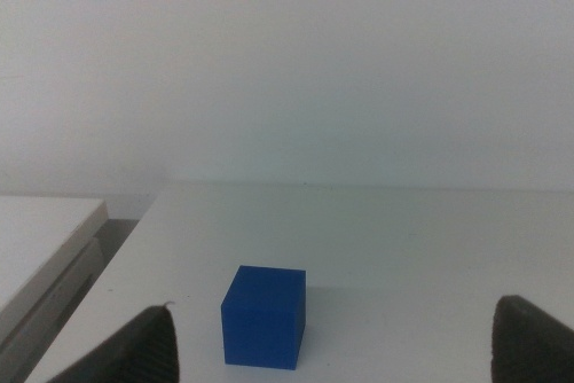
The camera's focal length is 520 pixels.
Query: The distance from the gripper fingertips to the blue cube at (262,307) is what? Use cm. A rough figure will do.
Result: 23
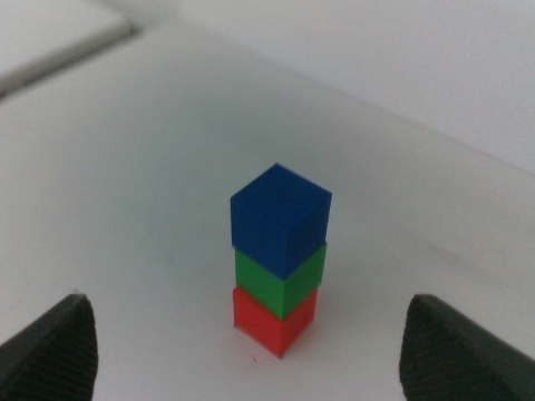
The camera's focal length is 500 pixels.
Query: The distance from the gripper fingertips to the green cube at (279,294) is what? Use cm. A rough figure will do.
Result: 25
